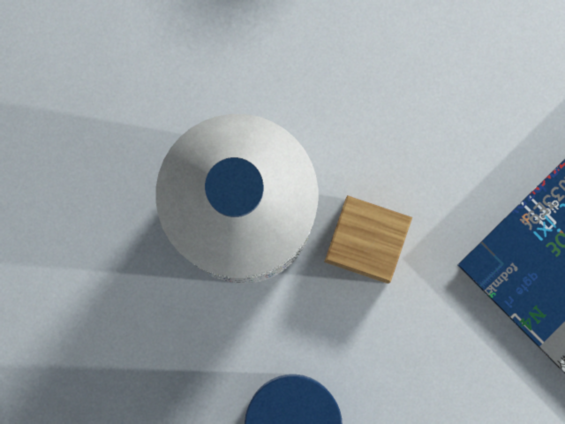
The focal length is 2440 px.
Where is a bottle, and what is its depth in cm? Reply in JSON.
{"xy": [237, 197], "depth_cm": 123.8}
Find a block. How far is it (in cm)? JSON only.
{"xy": [368, 239], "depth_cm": 150.6}
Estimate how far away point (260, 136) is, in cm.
129.7
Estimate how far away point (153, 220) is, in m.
1.549
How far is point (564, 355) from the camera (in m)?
1.531
